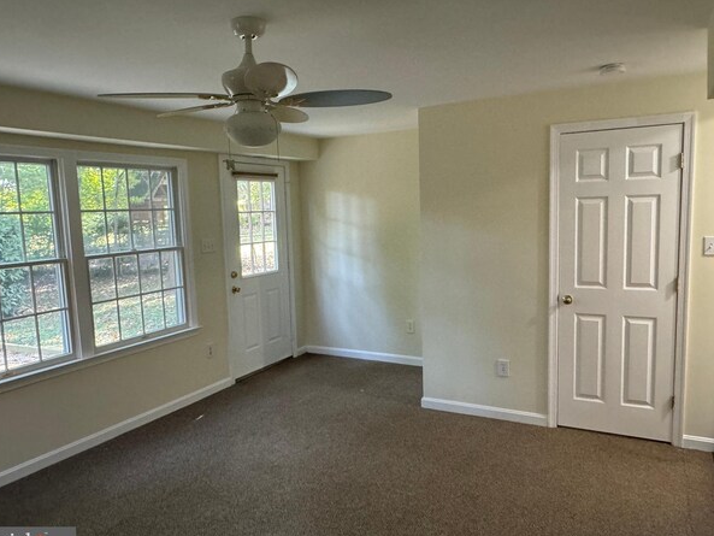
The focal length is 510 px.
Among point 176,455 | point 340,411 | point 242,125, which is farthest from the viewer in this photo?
point 340,411

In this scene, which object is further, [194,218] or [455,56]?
[194,218]

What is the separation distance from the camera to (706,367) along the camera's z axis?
9.76 ft

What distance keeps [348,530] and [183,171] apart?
2.91 metres

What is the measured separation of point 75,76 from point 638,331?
11.5 ft

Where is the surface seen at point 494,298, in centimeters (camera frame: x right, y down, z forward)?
(95, 21, 352)

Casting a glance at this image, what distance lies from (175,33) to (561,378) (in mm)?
2973

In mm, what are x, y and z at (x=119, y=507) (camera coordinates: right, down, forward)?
(-1227, 1241, 2682)

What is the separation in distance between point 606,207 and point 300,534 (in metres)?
2.51

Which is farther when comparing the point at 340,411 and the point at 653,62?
the point at 340,411

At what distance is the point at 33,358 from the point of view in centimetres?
317

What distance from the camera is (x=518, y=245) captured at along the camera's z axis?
3.40m

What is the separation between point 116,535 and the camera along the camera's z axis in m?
2.45

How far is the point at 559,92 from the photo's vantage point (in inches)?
126

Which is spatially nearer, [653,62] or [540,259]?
[653,62]

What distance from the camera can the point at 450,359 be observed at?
3.74 m

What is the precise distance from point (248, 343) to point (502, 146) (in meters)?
2.86

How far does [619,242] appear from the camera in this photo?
311 centimetres

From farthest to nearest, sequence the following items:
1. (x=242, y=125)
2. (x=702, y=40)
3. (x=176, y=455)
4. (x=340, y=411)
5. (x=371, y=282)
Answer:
(x=371, y=282) > (x=340, y=411) > (x=176, y=455) > (x=702, y=40) > (x=242, y=125)

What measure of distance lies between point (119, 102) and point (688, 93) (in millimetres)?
3421

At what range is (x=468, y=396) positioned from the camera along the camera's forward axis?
3706mm

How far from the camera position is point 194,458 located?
3.20m

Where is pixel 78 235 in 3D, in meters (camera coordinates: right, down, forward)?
(-1.80, -0.21, 3.36)
